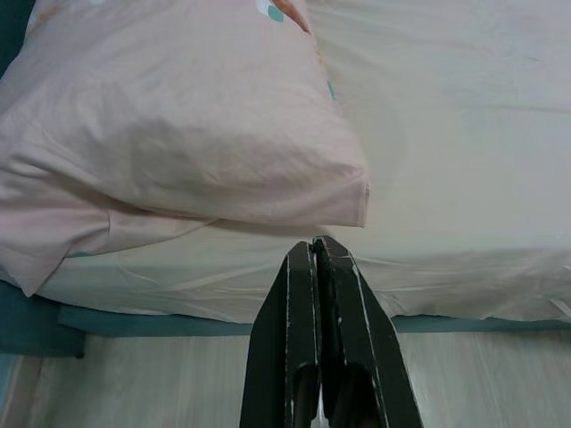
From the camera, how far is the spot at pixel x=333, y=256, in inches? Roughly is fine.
about 3 inches
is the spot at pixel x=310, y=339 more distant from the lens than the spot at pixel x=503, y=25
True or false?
false
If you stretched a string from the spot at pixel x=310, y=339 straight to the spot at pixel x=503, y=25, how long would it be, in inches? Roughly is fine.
about 26 inches
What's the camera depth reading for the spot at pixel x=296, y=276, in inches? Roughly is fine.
about 3 inches
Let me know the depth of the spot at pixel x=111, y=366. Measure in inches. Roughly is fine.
about 29 inches
